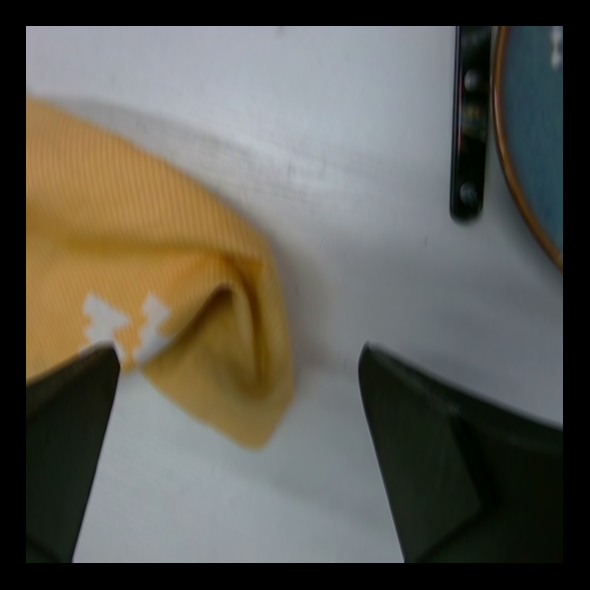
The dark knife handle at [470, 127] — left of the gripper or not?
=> no
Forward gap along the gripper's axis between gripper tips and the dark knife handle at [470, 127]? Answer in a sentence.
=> The approach depth from the fingertips to the dark knife handle at [470, 127] is about 3.6 in.
